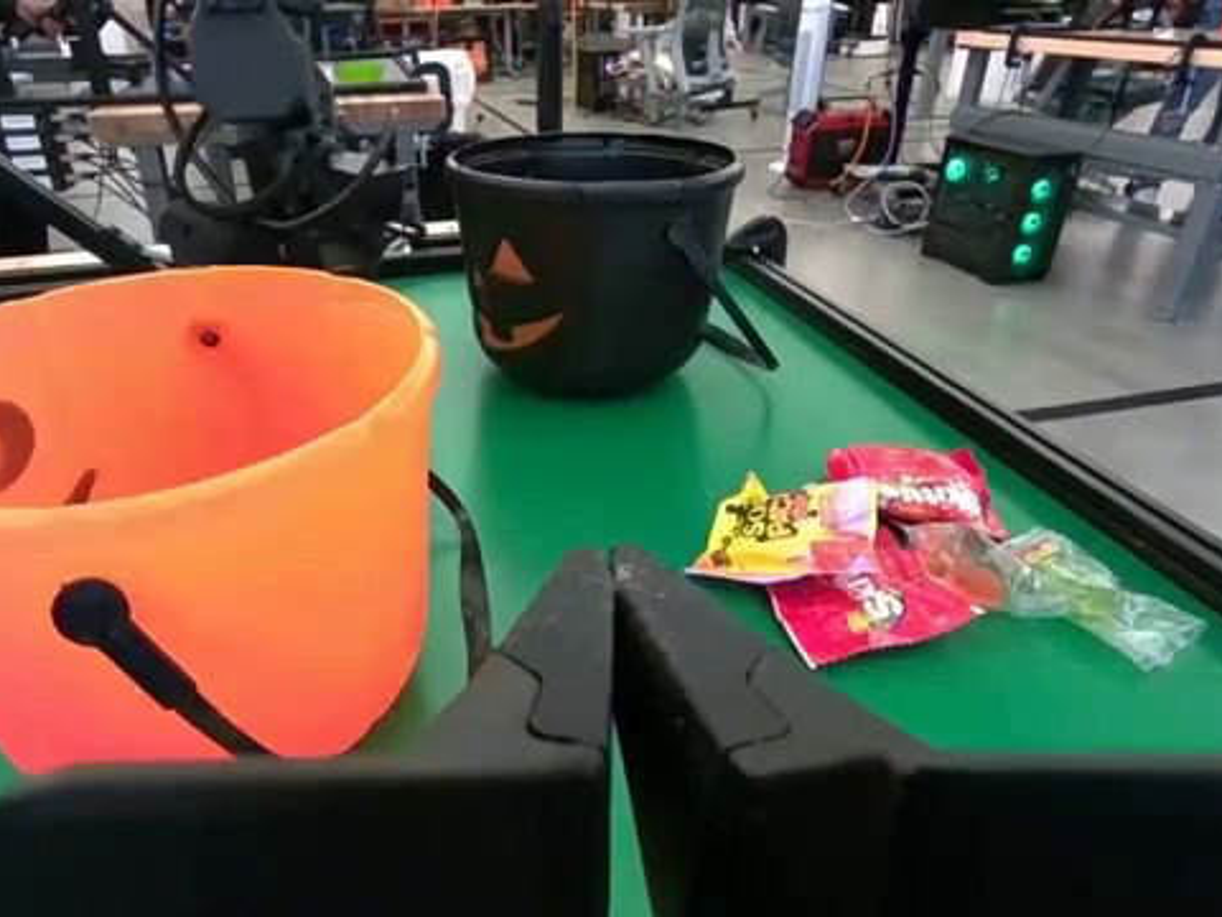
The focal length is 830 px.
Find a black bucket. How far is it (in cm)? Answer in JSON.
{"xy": [591, 207], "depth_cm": 43.9}
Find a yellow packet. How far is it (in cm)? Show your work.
Pixel: (795, 533)
Edges: (711, 528), (874, 528)
Apparent size = 874 - 711 = 163 px
Real size ≈ 6.8 cm
Depth = focal length · real size / apparent size = 830 · 6.8 / 163 = 34.6 cm
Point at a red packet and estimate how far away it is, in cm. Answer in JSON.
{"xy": [933, 482], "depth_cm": 39.7}
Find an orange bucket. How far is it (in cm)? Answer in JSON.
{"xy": [197, 403], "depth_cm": 33.9}
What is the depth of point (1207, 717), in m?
0.290
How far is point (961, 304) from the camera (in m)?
3.139
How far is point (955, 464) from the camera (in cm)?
41.0
